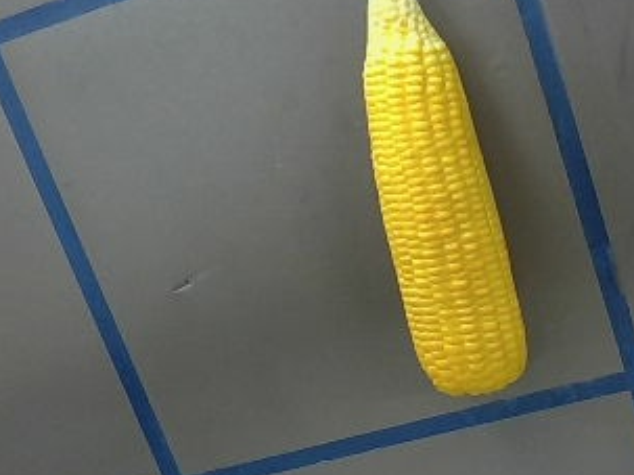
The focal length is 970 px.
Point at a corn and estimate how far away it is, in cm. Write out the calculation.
Position in the image: (440, 218)
Endpoints: (380, 192), (484, 167)
Apparent size = √((484 − 380)² + (192 − 167)²) = 107 px
Physical size ≈ 4.4 cm
Depth = focal length × physical size ÷ apparent size = 970 × 4.4 ÷ 107 = 39.9 cm
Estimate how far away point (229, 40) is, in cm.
43.0
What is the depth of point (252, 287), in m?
0.462
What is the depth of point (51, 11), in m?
0.435
